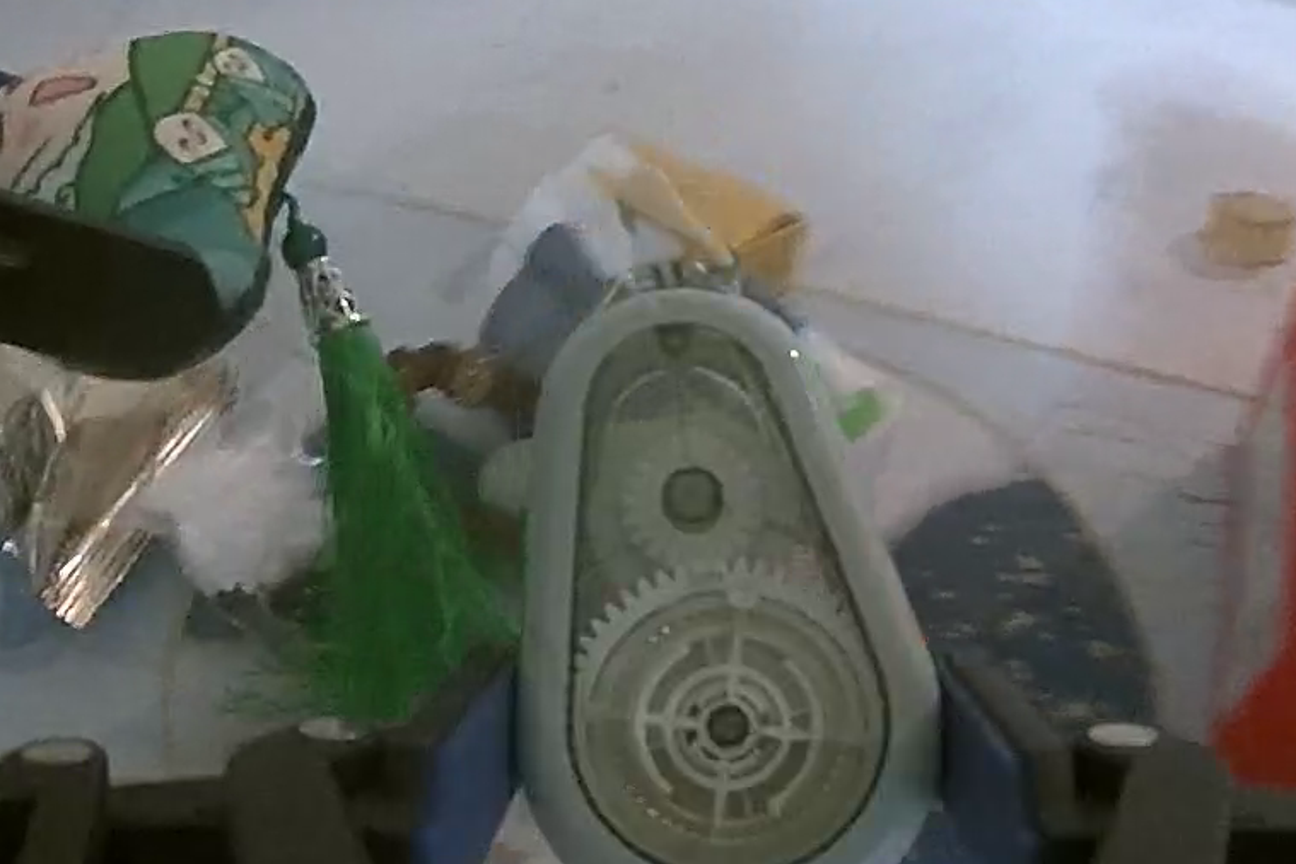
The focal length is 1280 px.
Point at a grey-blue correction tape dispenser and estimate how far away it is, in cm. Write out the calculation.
Pixel: (707, 601)
Opposite edges: (522, 611), (916, 621)
Size in the image = √((916 - 522)² + (621 - 611)²) = 394 px
Real size ≈ 4.2 cm
Distance from the camera = focal length × real size / size in the image = 1280 × 4.2 / 394 = 13.6 cm
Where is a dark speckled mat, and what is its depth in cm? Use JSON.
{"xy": [1023, 584], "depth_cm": 32.8}
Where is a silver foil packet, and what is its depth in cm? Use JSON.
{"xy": [67, 465], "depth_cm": 29.3}
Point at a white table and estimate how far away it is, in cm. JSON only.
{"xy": [767, 21], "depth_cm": 51.8}
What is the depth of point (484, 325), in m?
0.352
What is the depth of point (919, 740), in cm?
12.7
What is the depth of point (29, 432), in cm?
28.1
